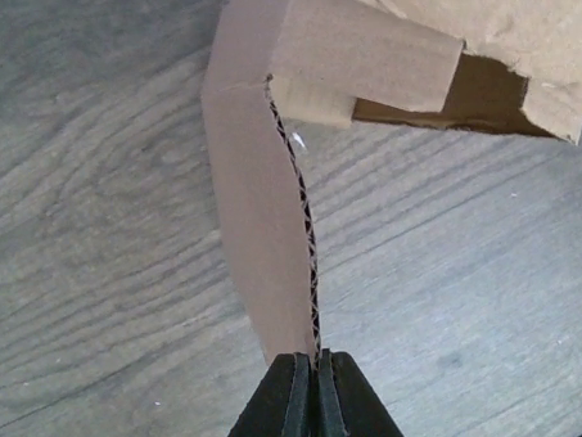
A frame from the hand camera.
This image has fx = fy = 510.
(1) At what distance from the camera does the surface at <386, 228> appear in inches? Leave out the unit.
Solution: 12.7
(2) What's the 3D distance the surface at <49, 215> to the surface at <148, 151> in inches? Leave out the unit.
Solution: 2.9
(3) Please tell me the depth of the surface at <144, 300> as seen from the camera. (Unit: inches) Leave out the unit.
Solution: 12.8
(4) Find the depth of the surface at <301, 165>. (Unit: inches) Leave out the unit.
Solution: 12.5
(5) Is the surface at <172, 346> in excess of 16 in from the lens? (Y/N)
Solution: N
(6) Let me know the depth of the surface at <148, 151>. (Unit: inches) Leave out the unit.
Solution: 12.5
